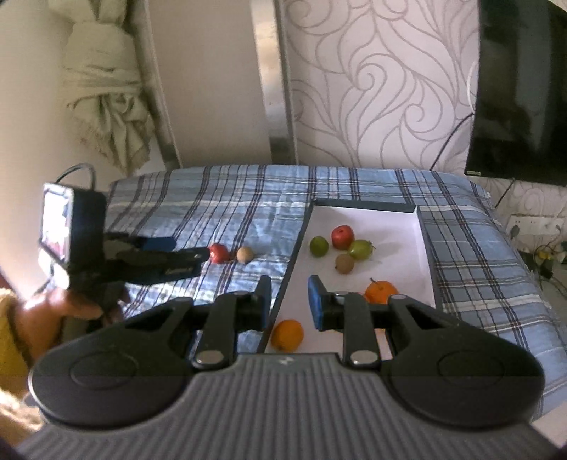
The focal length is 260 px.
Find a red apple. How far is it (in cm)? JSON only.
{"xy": [343, 235], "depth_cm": 35.7}
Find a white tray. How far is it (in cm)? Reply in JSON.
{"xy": [398, 261], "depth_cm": 33.9}
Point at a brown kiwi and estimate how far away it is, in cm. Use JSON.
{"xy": [343, 262], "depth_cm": 32.7}
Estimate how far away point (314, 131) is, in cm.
66.2
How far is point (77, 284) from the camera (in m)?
0.142
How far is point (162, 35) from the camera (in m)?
0.500
